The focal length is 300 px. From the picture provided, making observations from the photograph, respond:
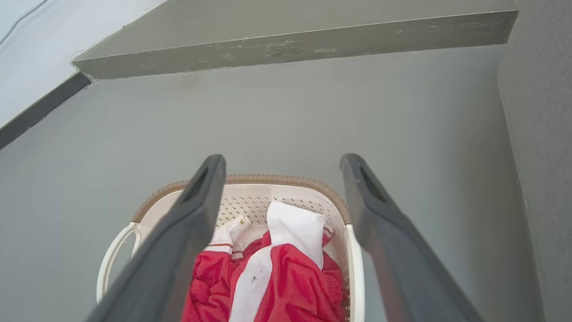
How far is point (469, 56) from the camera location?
0.527m

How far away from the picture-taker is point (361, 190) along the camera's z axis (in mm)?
93

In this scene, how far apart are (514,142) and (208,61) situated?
589 mm

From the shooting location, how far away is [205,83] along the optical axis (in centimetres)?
67.1

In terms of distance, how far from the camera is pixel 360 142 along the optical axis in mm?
503

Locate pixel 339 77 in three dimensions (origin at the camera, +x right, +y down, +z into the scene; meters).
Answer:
(0.108, -0.167, 0.580)

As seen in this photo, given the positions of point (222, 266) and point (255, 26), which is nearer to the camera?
point (222, 266)

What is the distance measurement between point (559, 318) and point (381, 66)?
0.452m

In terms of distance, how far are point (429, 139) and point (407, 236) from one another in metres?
0.448

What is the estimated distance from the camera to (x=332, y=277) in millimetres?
342

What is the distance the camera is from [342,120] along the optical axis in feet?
1.748

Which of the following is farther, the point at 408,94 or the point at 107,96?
the point at 107,96

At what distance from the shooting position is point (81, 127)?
2.340ft

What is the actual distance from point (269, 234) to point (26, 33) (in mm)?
749

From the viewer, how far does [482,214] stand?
0.405m

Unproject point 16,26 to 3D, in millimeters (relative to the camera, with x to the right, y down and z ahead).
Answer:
(-624, -309, 610)

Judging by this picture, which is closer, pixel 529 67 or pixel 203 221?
pixel 203 221
